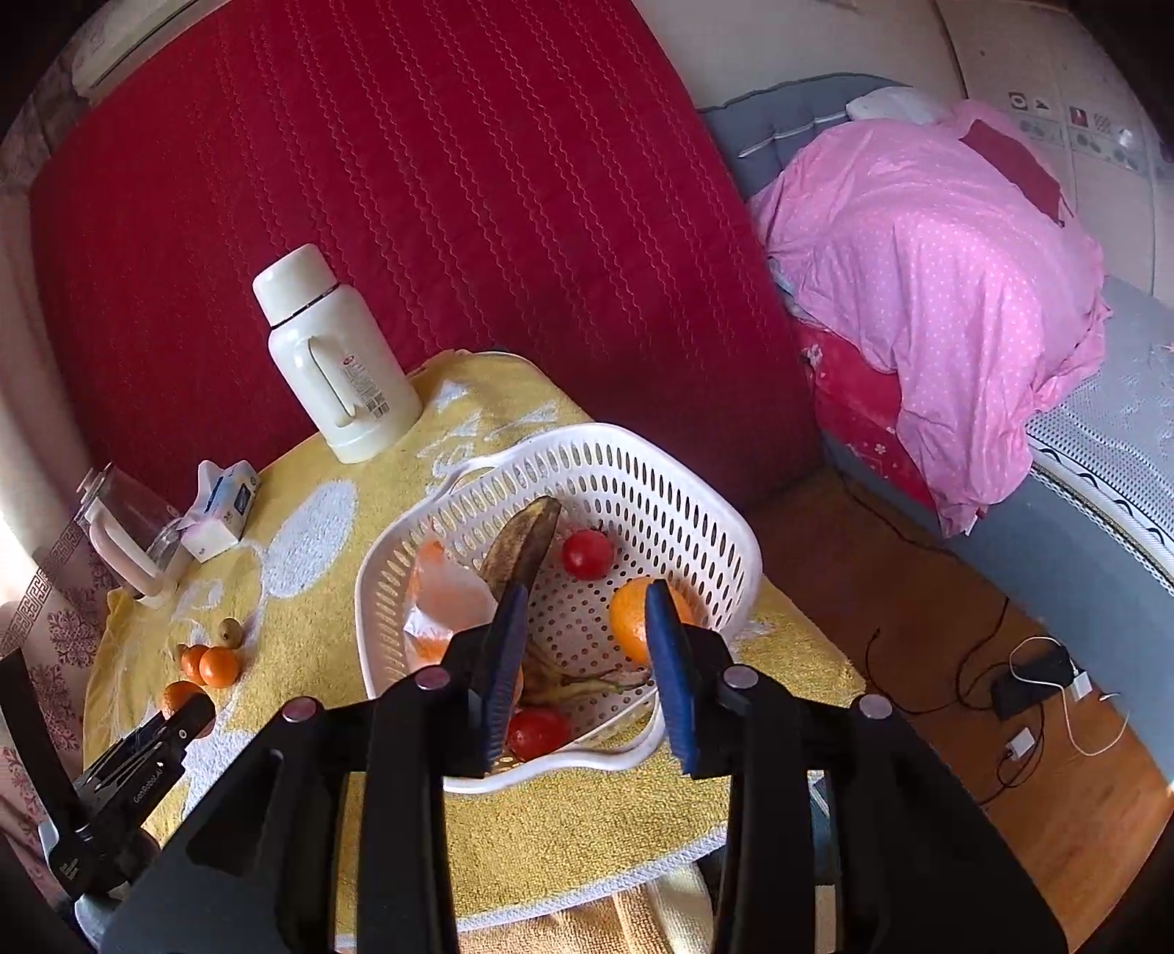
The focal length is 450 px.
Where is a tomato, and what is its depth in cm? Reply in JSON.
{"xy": [588, 555], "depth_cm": 24.6}
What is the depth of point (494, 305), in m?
0.84
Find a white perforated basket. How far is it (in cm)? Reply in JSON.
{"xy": [670, 528], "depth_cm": 22.1}
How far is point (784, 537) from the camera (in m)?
1.04
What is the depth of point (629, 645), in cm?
19.5
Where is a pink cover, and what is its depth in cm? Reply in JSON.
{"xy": [899, 236], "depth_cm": 62.1}
